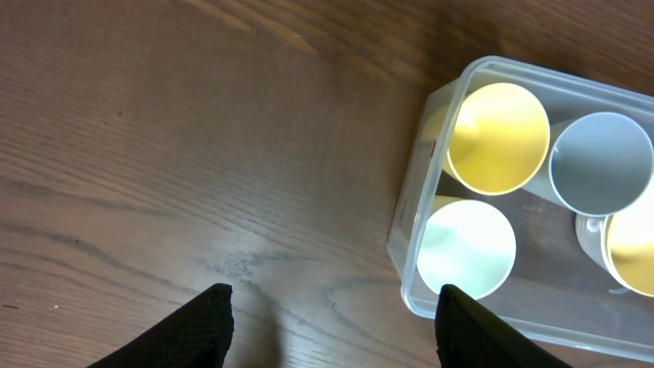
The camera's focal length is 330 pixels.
left-right and up-down from the gripper axis to the container at column 555, row 301 (inches; count left and down as positive): [-9.5, +7.7]
